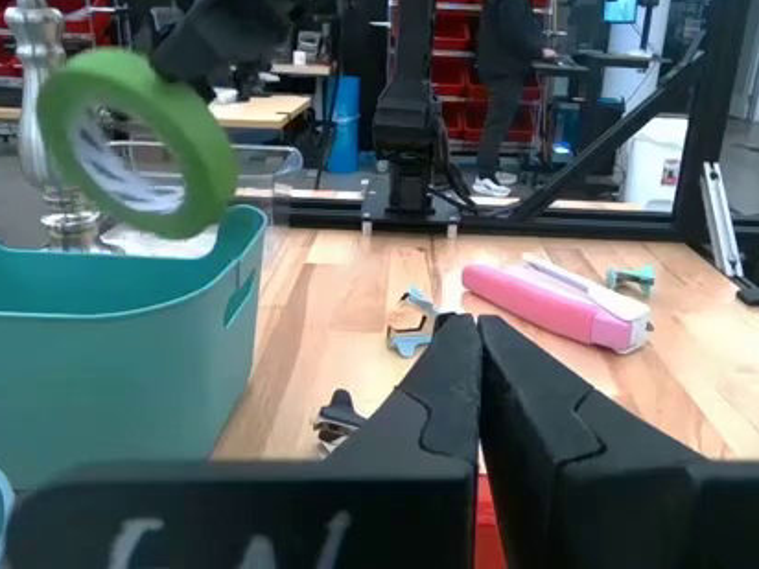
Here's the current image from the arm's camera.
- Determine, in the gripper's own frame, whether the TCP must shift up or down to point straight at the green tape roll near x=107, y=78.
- up
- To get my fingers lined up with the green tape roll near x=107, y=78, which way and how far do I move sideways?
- 18.4 centimeters to the left
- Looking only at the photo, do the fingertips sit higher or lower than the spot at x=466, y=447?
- higher
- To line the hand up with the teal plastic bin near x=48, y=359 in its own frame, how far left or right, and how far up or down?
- 17.8 centimeters to the left / 8.4 centimeters down
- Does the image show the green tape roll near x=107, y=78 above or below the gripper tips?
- above
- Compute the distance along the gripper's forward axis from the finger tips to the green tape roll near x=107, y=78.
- about 23.7 centimeters
